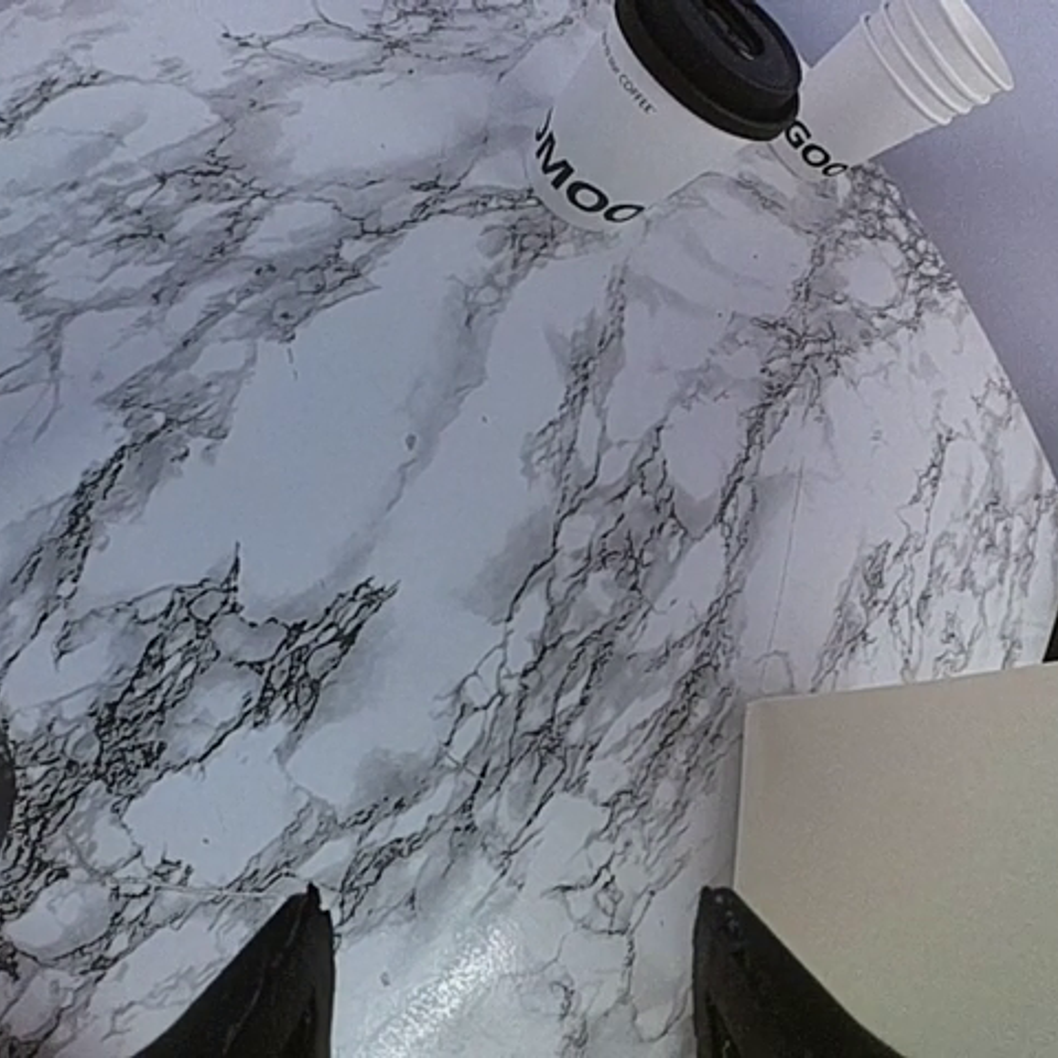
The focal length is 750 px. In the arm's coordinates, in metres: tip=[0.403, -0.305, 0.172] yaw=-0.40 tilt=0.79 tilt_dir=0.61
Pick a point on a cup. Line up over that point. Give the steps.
Cup: pixel (684, 82)
Going straight down, the gripper lands at: (287, 797)
Error right in the picture ≈ 0.103 m
Error up in the picture ≈ 0.247 m
Picture right, in the arm's axes = (cos(yaw), sin(yaw)) = (cos(-0.40), sin(-0.40)) = (0.921, -0.389)
Picture up, in the arm's axes = (-sin(yaw), cos(yaw)) = (0.389, 0.921)
Move = error right * picture right + error up * picture up = 0.103 * (0.921, -0.389) + 0.247 * (0.389, 0.921) = (0.191, 0.187) m
Goal = tip + move = (0.403, -0.305) + (0.191, 0.187) = (0.594, -0.118) m
Distance to move = sqrt(0.191^2 + 0.187^2) = 0.267 m
Already lined up (within 0.02 m)? 0.267 >= 0.02, so no
